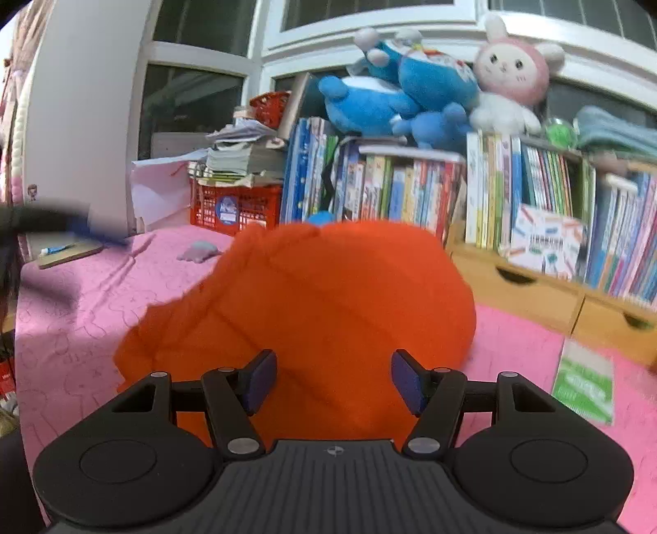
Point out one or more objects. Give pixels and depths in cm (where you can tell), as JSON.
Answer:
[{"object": "bookshelf", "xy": [411, 185], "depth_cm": 53.4}, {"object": "orange garment", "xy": [320, 296]}, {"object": "pink bedspread", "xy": [74, 312], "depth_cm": 31.3}]

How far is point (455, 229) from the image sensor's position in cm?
48.4

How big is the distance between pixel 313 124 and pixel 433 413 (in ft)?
1.98

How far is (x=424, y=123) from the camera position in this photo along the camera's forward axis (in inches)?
19.03

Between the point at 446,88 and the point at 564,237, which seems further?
the point at 446,88

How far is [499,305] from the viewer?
0.44 metres

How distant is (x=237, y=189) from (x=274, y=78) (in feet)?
1.53

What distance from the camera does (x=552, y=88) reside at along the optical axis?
42.5 cm

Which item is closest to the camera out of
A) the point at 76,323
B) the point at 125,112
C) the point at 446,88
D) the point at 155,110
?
the point at 76,323

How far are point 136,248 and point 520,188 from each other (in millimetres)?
761

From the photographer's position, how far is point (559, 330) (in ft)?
1.27

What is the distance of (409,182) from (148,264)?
510 millimetres

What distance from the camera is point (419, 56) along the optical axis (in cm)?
42.9

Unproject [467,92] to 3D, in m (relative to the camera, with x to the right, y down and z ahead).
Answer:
(0.235, -0.336, 0.433)

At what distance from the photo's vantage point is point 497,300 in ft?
1.45

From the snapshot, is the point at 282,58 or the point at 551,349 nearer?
the point at 551,349

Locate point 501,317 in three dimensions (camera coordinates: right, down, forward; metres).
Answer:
(0.260, 0.056, 0.428)

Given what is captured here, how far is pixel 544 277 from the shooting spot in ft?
1.29
